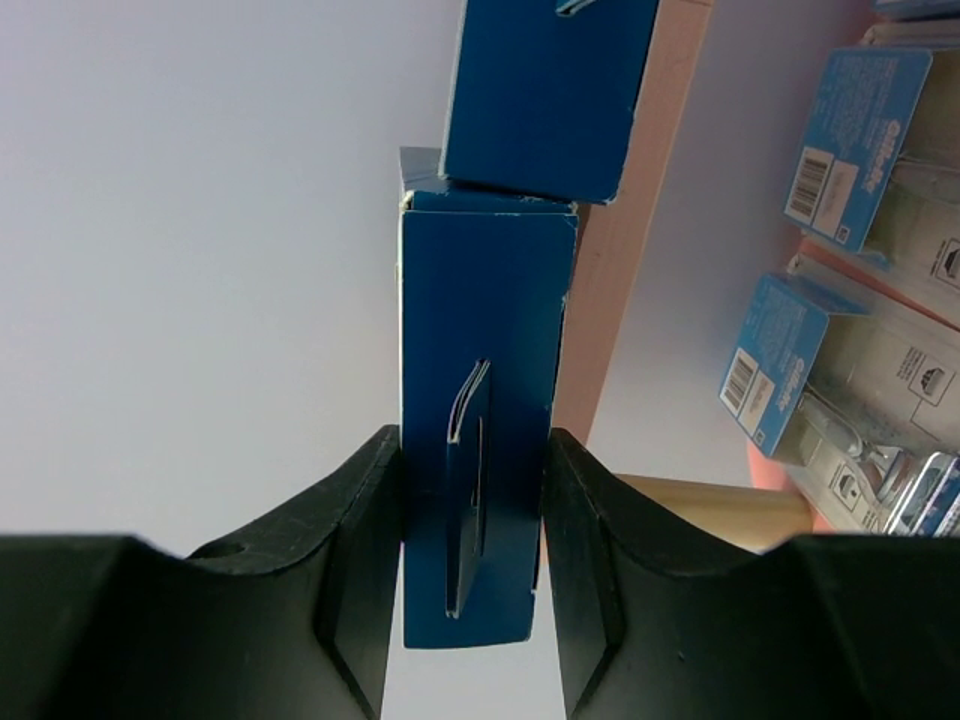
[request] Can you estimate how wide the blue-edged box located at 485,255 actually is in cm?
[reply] 3.1 centimetres
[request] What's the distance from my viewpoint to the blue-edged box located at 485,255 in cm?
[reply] 11.2 centimetres
